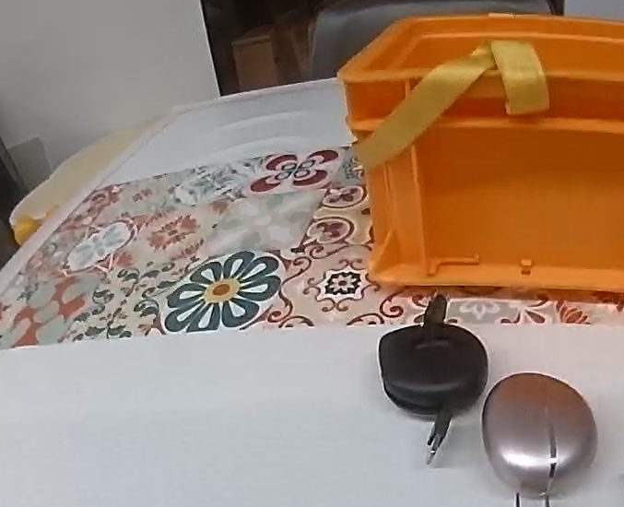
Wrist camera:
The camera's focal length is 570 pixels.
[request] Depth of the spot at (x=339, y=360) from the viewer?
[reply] 32.2 centimetres
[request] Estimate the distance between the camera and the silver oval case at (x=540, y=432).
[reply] 21.5 centimetres
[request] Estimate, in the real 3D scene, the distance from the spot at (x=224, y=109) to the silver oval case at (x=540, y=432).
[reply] 74.3 centimetres
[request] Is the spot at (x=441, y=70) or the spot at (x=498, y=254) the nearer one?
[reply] the spot at (x=441, y=70)
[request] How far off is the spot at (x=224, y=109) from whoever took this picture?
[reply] 85.3 centimetres
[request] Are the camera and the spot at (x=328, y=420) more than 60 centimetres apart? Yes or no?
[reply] no
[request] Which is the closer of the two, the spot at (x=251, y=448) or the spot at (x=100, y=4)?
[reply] the spot at (x=251, y=448)
